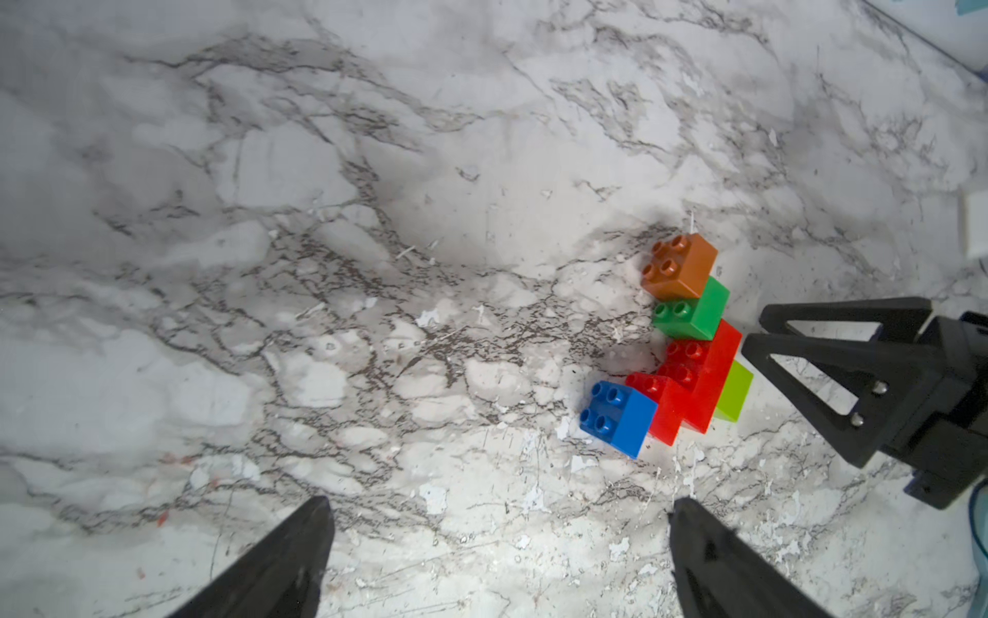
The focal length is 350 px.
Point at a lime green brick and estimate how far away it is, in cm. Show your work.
Pixel: (739, 378)
Edges: (724, 419), (744, 366)
Span in pixels = √((744 - 724)² + (419 - 366)²) = 57 px
True span ≈ 3.3 cm
Depth = focal length × true span / span in pixels = 350 × 3.3 / 57 = 20.3 cm
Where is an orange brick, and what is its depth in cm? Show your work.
Pixel: (677, 271)
Edges: (652, 256), (707, 278)
Span in pixels = √((707 - 652)² + (278 - 256)²) = 59 px
True span ≈ 3.5 cm
Depth = focal length × true span / span in pixels = 350 × 3.5 / 59 = 20.8 cm
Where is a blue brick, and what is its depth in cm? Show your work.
Pixel: (615, 419)
Edges: (606, 441), (630, 388)
Span in pixels = √((630 - 606)² + (441 - 388)²) = 58 px
True span ≈ 3.0 cm
Depth = focal length × true span / span in pixels = 350 × 3.0 / 58 = 18.1 cm
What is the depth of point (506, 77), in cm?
20.3
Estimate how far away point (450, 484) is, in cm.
18.8
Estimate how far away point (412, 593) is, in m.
0.181
